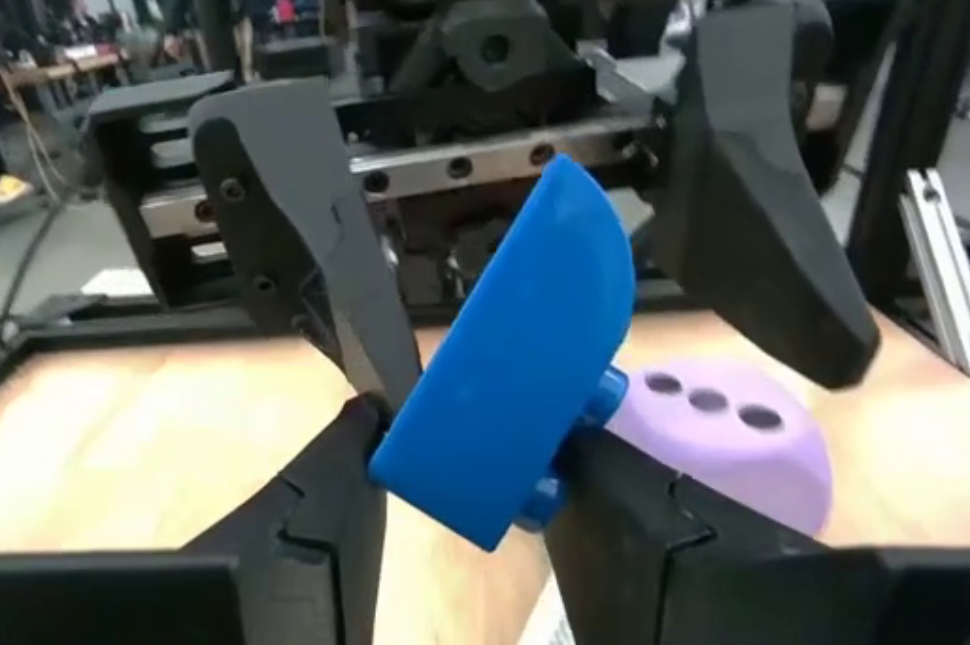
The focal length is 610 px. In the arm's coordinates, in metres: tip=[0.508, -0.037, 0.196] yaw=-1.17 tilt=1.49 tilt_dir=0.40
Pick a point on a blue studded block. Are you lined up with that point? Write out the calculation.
Blue studded block: at (514, 374)
Spot straight below the gripper: below the image
Error right in the image ~ 0.008 m
Error up in the image ~ -0.021 m (as if seen from straight overhead; perspective puts the point's pixel above the landing spot)
Image right, in the arm's axes = (cos(yaw), sin(yaw)) = (cos(-1.17), sin(-1.17)) = (0.390, -0.921)
Image up, in the arm's axes = (-sin(yaw), cos(yaw)) = (0.921, 0.390)
Move = error right * image right + error up * image up = 0.008 * (0.390, -0.921) + (-0.021) * (0.921, 0.390) = (-0.016, -0.016) m
Goal = tip + move = (0.508, -0.037) + (-0.016, -0.016) = (0.492, -0.053) m
Length of the move = sqrt((-0.016)**2 + (-0.016)**2) = 0.023 m
Lined up (within 0.02 m)? 0.023 >= 0.02, so no
